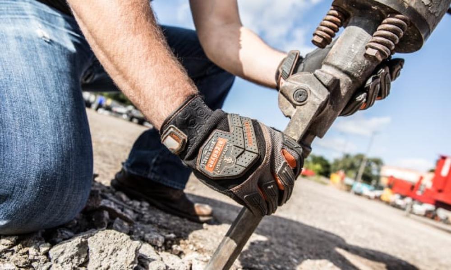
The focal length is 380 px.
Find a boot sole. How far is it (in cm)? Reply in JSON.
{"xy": [156, 202], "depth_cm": 91.4}
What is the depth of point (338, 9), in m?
0.64
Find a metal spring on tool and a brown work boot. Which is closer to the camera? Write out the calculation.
Metal spring on tool: at (387, 36), depth: about 58.6 cm
Brown work boot: at (161, 196), depth: about 91.4 cm
Compare the depths: 58.6 < 91.4
Closer to the camera: metal spring on tool
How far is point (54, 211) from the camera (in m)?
0.60
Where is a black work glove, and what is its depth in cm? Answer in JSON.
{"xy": [235, 155], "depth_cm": 50.9}
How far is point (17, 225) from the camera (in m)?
0.57
